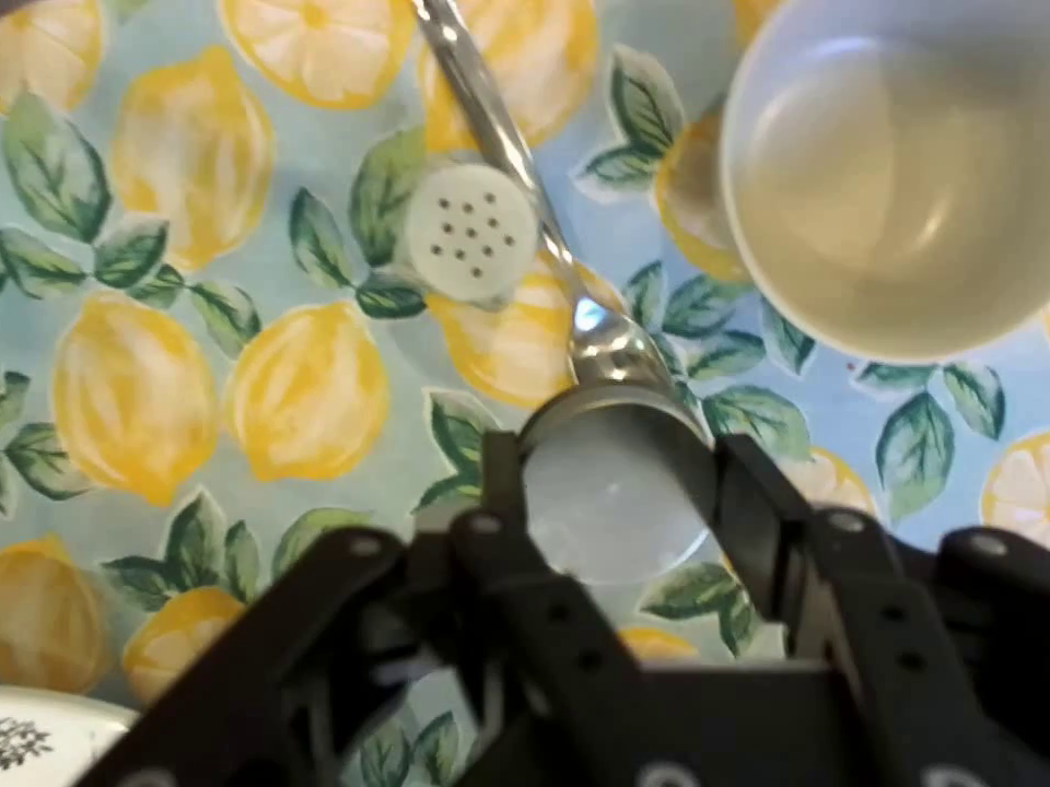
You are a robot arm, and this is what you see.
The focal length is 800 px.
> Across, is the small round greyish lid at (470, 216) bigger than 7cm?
no
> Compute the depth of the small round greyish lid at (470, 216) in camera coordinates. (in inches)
About 9.3in from the camera.
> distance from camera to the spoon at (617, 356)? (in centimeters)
33.1cm, roughly.
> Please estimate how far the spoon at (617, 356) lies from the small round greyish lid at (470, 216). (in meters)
The distance is about 0.117m.
